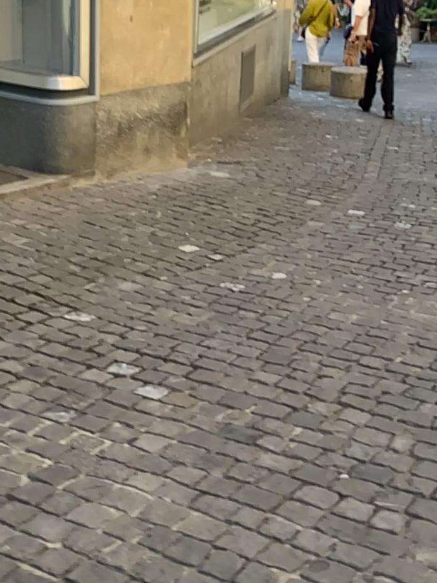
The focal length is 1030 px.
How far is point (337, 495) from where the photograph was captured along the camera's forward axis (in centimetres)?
272

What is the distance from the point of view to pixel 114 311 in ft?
12.9

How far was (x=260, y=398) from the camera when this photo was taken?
3.28 m

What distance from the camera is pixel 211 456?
2.88 metres

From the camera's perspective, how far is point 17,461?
2.79 m

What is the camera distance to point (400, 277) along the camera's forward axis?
4.59 meters

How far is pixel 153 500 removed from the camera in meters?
2.63

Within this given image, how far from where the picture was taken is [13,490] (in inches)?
104
